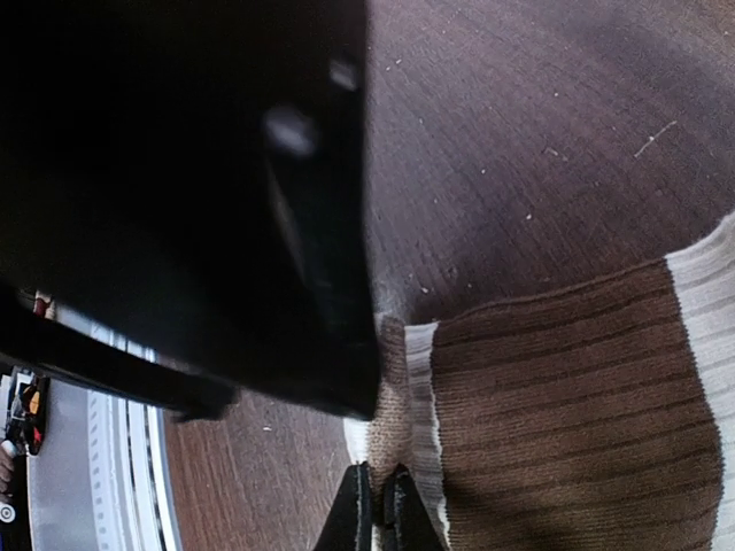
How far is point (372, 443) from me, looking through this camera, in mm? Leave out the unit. 93
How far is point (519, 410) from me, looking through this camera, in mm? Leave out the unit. 85
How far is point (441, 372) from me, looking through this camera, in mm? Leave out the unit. 99
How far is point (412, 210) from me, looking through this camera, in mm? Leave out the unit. 125
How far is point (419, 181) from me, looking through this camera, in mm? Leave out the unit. 127
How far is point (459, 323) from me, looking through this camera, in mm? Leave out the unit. 101
